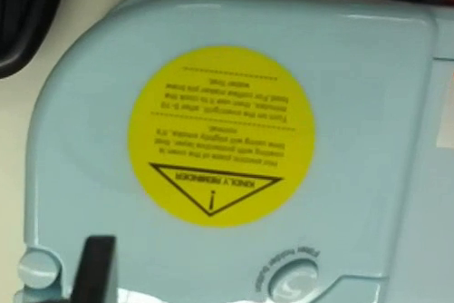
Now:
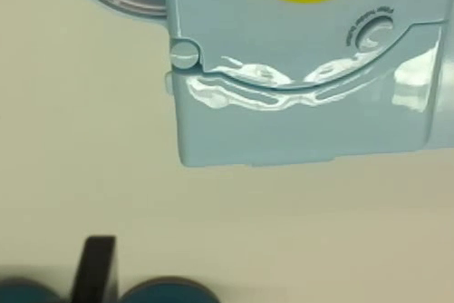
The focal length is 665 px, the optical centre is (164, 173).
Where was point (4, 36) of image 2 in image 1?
out of view
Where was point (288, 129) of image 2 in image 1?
out of view
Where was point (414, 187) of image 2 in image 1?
out of view
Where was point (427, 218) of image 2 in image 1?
out of view
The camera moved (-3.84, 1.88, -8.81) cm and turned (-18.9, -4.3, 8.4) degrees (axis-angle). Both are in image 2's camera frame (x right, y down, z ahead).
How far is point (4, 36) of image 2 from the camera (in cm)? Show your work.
Match in image 1: out of view, so can't triangulate
Estimated depth ≈ 56.3 cm
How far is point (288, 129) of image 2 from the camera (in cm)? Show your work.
Match in image 1: out of view, so can't triangulate
Estimated depth ≈ 36.5 cm
